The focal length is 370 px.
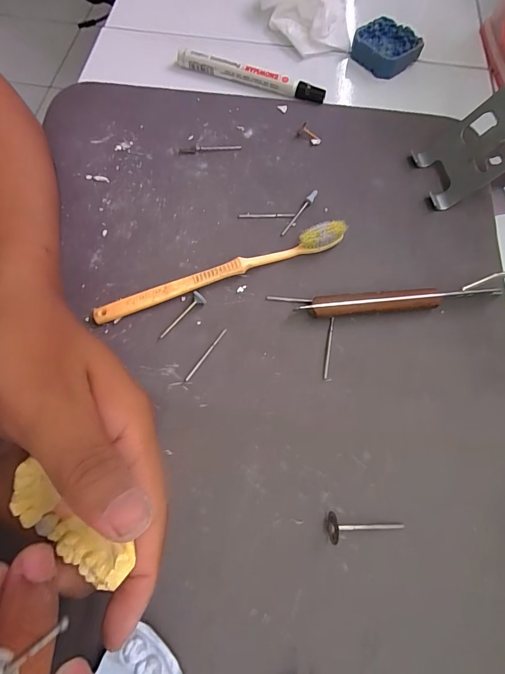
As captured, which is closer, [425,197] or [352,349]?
[352,349]

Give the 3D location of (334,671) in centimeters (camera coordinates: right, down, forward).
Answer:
(4.2, 16.7, 20.0)

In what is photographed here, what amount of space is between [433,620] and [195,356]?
0.641ft

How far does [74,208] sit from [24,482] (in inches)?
8.41

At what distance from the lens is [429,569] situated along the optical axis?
0.214 metres

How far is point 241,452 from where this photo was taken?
0.757 feet

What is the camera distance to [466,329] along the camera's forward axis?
0.259 metres

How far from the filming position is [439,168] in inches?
11.55

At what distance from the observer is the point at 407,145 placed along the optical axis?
0.304 m

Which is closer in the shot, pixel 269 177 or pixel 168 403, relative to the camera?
pixel 168 403

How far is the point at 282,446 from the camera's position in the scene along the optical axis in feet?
0.757

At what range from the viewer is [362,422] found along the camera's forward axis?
0.233 metres

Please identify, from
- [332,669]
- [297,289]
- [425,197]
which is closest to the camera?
[332,669]

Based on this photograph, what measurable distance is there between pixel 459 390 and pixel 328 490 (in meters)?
0.107

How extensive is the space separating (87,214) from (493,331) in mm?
314

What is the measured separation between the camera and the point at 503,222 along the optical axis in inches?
11.38

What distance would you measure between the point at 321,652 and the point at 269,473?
8.7 cm

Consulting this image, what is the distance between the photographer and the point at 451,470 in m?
0.225

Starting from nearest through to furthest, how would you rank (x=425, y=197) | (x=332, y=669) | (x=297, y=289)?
(x=332, y=669) → (x=297, y=289) → (x=425, y=197)

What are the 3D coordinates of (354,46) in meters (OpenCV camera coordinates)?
(0.100, -0.284, 0.333)

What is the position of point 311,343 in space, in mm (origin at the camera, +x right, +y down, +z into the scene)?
(40, 4, 252)

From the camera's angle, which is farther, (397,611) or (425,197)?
(425,197)

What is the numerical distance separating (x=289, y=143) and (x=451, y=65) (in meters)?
0.199
